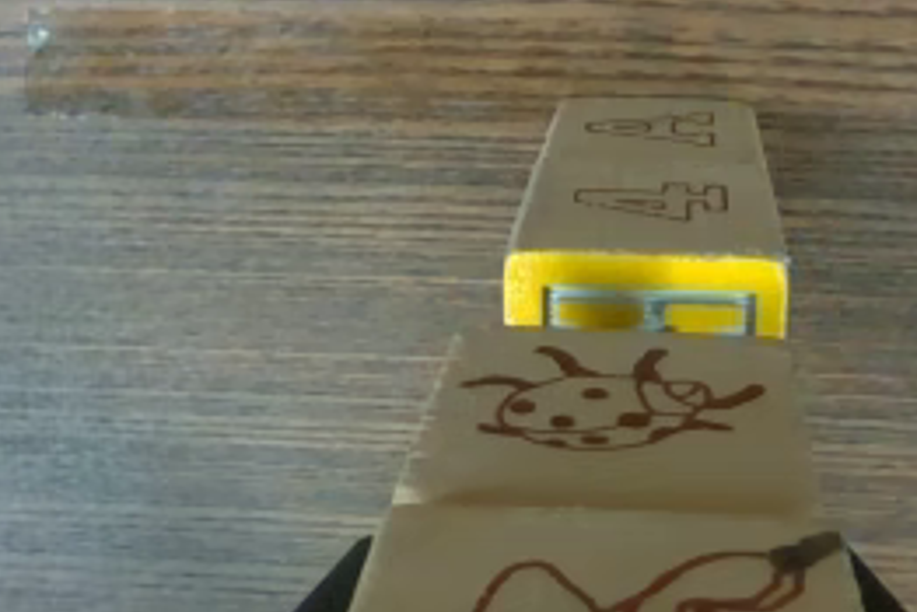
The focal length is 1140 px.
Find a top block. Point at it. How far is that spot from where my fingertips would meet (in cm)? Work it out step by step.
Where the fingertips would meet: at (603, 591), depth ≈ 9.5 cm
Top block: at (652, 246), depth ≈ 11.7 cm
Forward = object depth - fingertip depth = 11.7 - 9.5 = 2.2 cm
Right of the fingertips ≈ 0.5 cm
Down from the fingertips ≈ -2.7 cm
Straight-line distance = sqrt(forward^2 + right^2 + down^2) = sqrt(2.2^2 + 0.5^2 + (-2.7)^2) = 3.5 cm
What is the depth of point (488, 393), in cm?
9.2
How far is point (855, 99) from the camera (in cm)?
17.3
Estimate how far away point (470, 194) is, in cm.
18.2
